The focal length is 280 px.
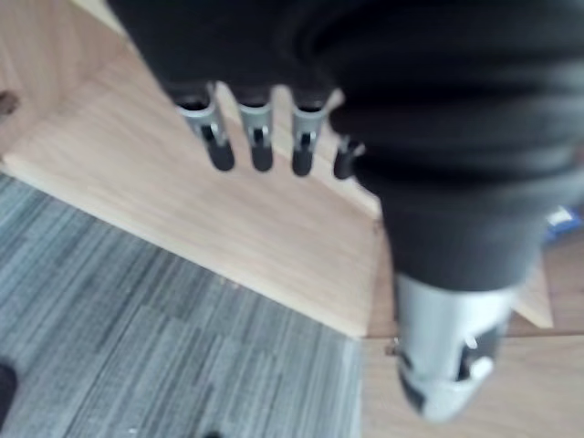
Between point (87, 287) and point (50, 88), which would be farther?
point (87, 287)

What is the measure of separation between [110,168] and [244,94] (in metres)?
0.545

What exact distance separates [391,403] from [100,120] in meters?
0.830

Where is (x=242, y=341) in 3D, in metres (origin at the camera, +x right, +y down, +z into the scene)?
(-0.125, 0.259, 0.615)

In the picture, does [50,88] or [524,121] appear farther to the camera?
[50,88]

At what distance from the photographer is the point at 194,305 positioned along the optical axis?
587 mm

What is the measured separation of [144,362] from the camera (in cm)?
51.2

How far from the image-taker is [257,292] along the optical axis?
66.8 cm

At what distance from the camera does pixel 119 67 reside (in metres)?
0.574

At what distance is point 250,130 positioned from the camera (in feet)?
0.443

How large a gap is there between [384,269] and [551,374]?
39.7 centimetres

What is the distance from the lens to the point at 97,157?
1.674ft

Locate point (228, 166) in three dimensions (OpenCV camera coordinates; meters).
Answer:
(-0.038, -0.033, 0.152)

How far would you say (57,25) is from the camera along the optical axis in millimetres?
372

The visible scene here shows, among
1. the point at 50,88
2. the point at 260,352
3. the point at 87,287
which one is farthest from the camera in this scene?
the point at 260,352

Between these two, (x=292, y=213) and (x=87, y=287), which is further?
(x=292, y=213)

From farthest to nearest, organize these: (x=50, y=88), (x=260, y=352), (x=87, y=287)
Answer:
(x=260, y=352) → (x=87, y=287) → (x=50, y=88)

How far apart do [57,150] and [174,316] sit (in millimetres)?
366

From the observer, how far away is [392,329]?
2.181 ft

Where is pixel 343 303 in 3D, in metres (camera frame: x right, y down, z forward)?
(0.117, 0.202, 0.717)

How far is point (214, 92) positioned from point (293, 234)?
0.595 meters

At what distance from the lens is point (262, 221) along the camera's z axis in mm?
657

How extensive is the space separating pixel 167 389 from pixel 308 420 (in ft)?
1.082
